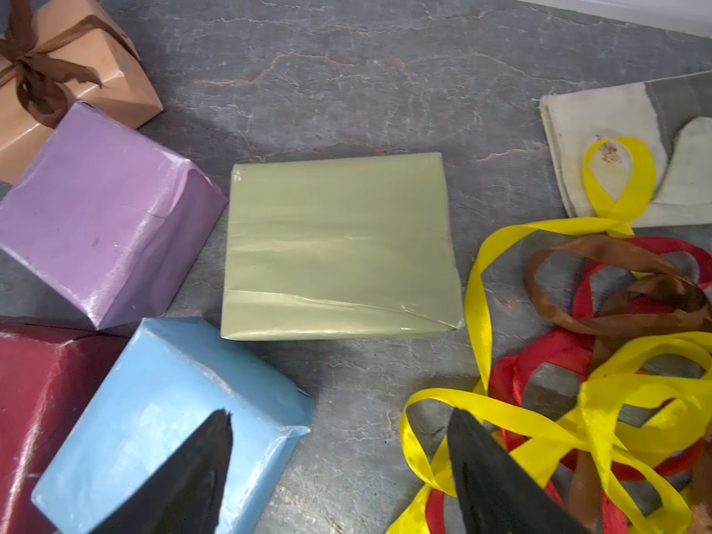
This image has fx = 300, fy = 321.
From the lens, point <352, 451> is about 25.5 cm away.
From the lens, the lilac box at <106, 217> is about 21.8 cm away.
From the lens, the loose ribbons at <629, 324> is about 25.3 cm away.
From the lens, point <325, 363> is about 27.0 cm away.
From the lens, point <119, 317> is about 22.8 cm away.
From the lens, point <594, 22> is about 32.3 cm away.
